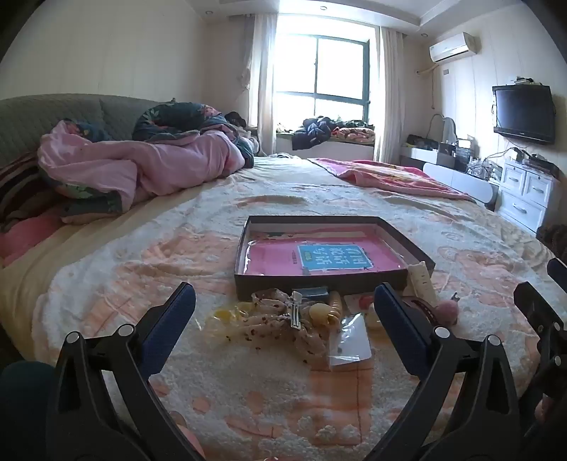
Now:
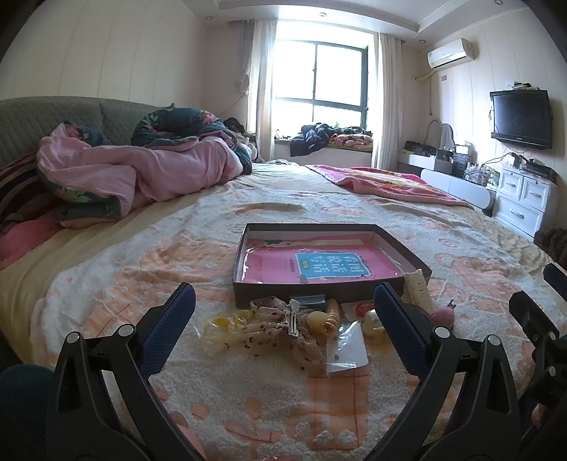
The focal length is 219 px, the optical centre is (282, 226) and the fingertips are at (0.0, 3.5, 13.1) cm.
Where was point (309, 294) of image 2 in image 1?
[312, 286]
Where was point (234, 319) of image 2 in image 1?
[236, 312]
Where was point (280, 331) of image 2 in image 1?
[283, 323]
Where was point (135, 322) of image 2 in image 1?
[136, 318]
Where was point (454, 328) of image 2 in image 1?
[458, 321]
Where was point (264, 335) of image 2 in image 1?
[266, 327]
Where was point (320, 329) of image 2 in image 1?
[322, 322]
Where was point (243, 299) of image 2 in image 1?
[245, 292]
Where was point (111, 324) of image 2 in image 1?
[113, 318]
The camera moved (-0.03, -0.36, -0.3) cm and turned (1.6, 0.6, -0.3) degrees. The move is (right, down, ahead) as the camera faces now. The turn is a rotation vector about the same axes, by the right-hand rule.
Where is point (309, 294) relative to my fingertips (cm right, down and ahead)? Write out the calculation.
In image 1: (312, 286)
Lens distortion: small
Without the rotation = (312, 286) rotated by (-1.6, -0.6, 0.3) degrees = (310, 293)
Disparity in x = 310 - 309 = 1 px, too small to triangulate
Depth: about 26.2 cm
Right of the camera: about 3.3 cm
Down from the camera: about 8.5 cm
From the fingertips = (right, down, depth) - fingertips = (3.3, 8.5, 26.2) - (0.0, 3.5, 13.1) = (3.3, 5.0, 13.1) cm
Would the fingertips close on that exact spot? no
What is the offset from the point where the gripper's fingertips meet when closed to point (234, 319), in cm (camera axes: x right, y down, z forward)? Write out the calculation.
In image 1: (236, 312)
Lens distortion: small
Without the rotation = (236, 312) rotated by (-1.6, -0.6, 0.3) degrees = (233, 319)
Disparity in x = 233 - 234 = -1 px, too small to triangulate
Depth: about 22.6 cm
Right of the camera: about -5.4 cm
Down from the camera: about 10.5 cm
From the fingertips = (right, down, depth) - fingertips = (-5.4, 10.5, 22.6) - (0.0, 3.5, 13.1) = (-5.4, 7.0, 9.5) cm
Would the fingertips close on that exact spot? no
